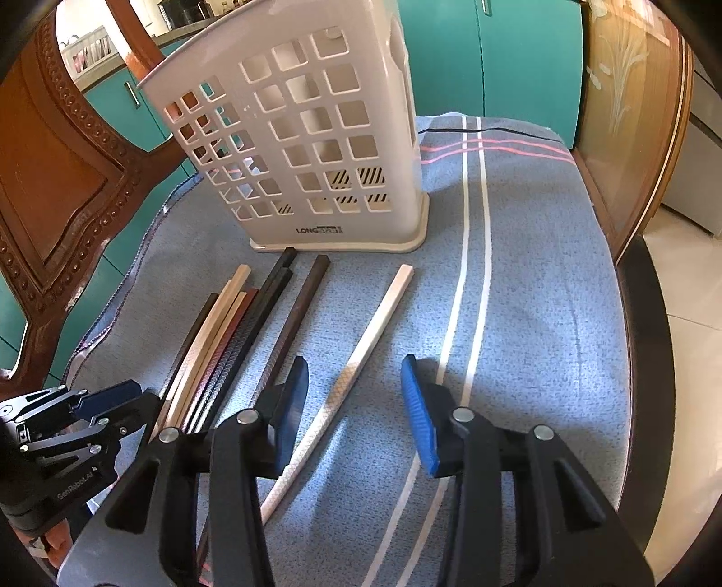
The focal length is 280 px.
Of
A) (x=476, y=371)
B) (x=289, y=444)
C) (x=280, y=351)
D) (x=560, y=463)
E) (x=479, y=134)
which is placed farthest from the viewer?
(x=479, y=134)

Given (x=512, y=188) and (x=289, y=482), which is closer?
(x=289, y=482)

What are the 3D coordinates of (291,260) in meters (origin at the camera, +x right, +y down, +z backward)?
(-0.043, -0.022, -0.176)

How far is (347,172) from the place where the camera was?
0.125 metres

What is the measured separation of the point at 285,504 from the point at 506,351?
0.386 ft

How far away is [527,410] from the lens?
0.088 meters

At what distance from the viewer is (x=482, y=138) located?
0.591 feet

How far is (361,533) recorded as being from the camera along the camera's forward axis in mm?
80

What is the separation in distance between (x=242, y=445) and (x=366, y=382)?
66 mm

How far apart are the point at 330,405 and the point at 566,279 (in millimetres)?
128

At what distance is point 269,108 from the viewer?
101 mm

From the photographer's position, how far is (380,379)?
4.64 inches

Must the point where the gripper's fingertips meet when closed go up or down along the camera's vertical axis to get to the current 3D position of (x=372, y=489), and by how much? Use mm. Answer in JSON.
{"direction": "down", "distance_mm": 41}

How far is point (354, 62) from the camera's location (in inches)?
2.99

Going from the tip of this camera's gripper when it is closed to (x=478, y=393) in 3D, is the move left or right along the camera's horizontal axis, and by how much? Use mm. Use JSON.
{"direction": "right", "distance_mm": 48}

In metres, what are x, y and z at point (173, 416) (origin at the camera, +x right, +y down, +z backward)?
(-0.112, 0.074, -0.129)

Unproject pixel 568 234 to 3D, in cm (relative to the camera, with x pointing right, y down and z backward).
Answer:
(11.8, -3.3, -12.1)

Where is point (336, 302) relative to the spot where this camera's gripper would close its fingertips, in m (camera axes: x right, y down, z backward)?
(-0.013, -0.032, -0.019)

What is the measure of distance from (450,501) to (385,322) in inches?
3.38

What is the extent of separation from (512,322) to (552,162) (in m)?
0.140

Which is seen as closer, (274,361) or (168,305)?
(274,361)

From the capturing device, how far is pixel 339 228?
15.9 centimetres

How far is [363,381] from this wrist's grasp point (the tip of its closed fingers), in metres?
0.010

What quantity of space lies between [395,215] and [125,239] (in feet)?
2.501

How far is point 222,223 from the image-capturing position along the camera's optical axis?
226mm

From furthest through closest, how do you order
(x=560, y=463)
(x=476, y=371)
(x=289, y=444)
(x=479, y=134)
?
(x=479, y=134) > (x=476, y=371) > (x=289, y=444) > (x=560, y=463)
